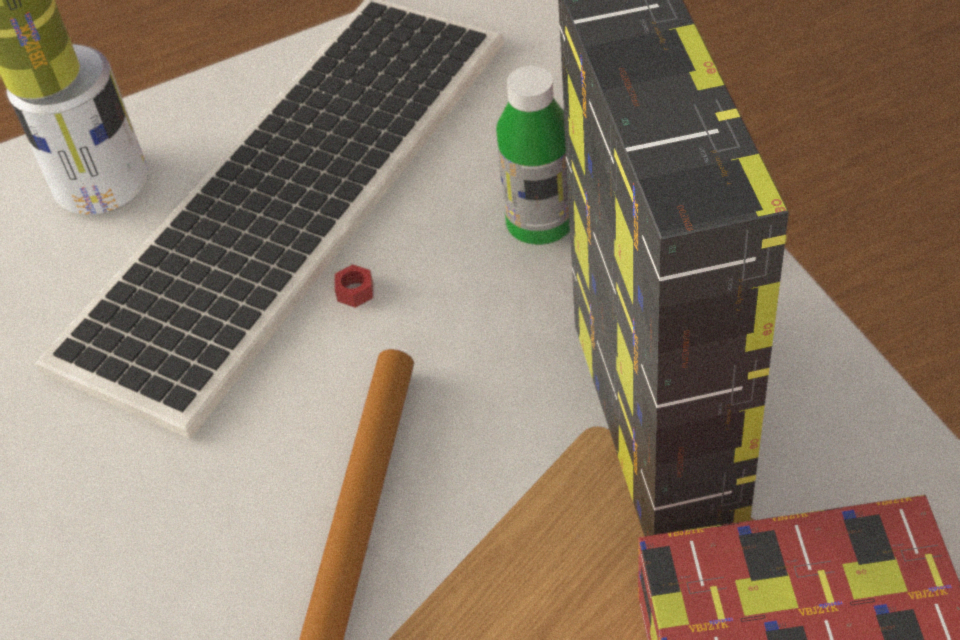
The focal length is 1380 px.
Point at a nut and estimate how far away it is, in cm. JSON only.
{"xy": [351, 278], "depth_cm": 97.2}
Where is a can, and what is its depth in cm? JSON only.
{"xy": [85, 140], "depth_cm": 98.5}
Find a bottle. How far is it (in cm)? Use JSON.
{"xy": [533, 159], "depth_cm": 92.1}
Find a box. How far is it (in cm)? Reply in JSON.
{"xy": [669, 258], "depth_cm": 60.9}
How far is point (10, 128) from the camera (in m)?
2.444
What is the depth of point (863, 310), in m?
2.018
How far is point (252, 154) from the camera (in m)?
1.047
